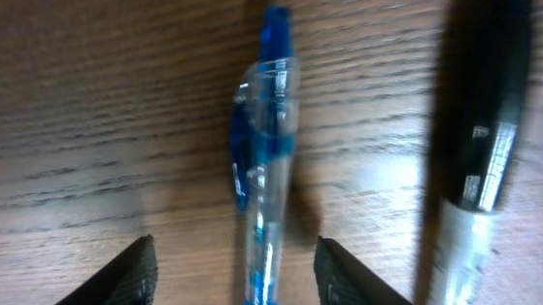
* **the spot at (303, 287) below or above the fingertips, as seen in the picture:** Below.
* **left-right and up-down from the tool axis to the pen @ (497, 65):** 58 mm to the right / 57 mm up.
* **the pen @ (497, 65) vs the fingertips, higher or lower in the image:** Higher.
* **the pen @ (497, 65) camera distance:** 69 mm.
